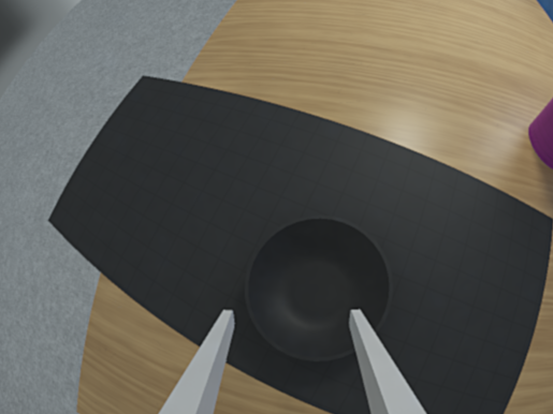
[INFO] the point at [235, 196] distance to camera: 277 millimeters
[INFO] dist the point at [396, 149] to the point at [87, 320]: 1482 millimeters
[INFO] front-most of the point at [159, 346], the point at [165, 54]: the point at [159, 346]
[INFO] estimated 3D distance, the point at [480, 283] to the point at [165, 54]: 2124 millimeters
[INFO] Euclidean the point at [235, 196]–the point at [92, 388]: 277 millimeters
[INFO] range to the point at [92, 388]: 225 millimeters
